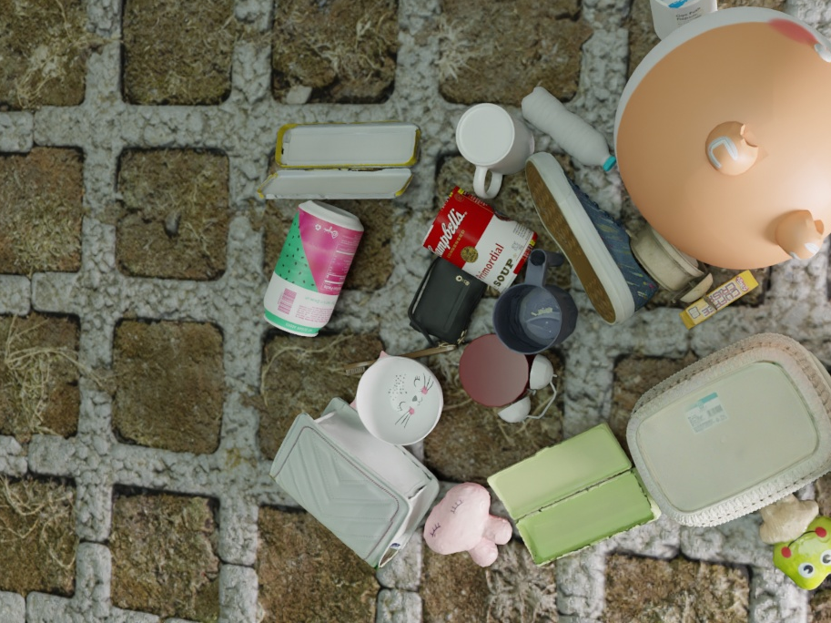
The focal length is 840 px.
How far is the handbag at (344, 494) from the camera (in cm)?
109.3
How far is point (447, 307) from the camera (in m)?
1.045
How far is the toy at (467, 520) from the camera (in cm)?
107.7
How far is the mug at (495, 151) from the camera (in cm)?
103.1
